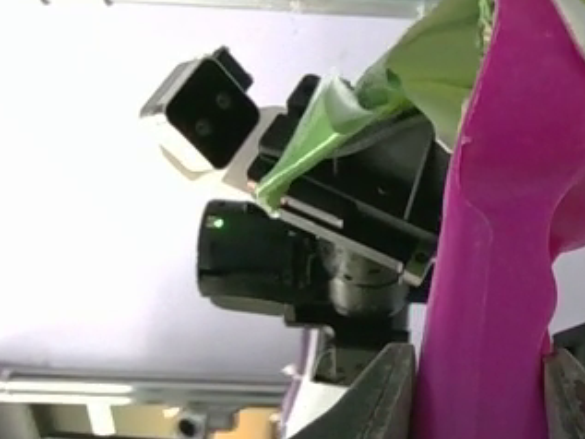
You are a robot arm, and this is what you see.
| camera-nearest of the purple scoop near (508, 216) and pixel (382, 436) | Pixel (382, 436). |
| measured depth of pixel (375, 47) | 79.8 centimetres. |
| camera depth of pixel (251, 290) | 46.5 centimetres. |
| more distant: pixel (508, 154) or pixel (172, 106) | Pixel (172, 106). |
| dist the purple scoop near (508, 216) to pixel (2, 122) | 88.1 centimetres. |
